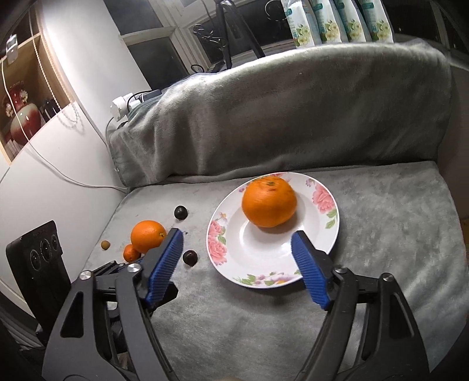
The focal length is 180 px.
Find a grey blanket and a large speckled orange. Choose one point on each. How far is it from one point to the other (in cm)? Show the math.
Grey blanket: pixel (347, 103), depth ≈ 19.9 cm
Large speckled orange: pixel (269, 199), depth ≈ 21.7 cm
Gap across the image ≈ 17.5 cm
Depth gap = 21.7 - 19.9 = 1.8 cm
Total distance = √(gap across the image² + depth gap²) = √(17.5² + 1.8²) = 17.6 cm
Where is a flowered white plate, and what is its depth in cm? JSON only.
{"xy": [251, 256], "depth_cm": 22.6}
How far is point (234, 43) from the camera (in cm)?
83.3
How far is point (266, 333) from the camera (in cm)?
14.4
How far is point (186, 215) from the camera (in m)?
0.346
